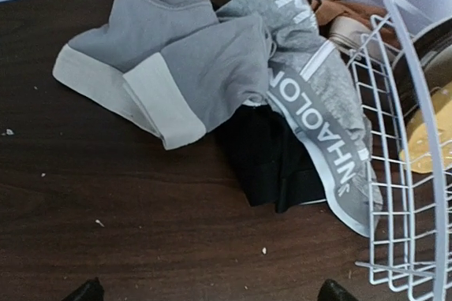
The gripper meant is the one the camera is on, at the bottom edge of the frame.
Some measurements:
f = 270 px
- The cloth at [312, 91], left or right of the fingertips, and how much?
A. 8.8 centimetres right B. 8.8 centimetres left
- A.
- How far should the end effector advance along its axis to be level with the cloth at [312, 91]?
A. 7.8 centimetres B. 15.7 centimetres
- B.
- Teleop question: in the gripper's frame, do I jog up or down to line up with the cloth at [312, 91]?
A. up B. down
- A.
